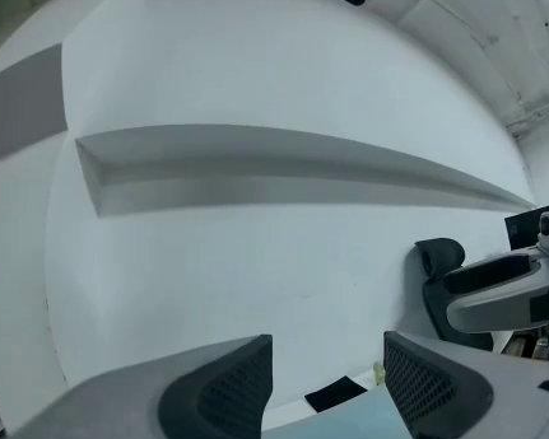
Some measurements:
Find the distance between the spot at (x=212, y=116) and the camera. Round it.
About 0.46 meters

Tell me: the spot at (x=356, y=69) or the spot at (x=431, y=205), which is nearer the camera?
The spot at (x=356, y=69)

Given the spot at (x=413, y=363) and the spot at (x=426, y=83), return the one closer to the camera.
The spot at (x=413, y=363)

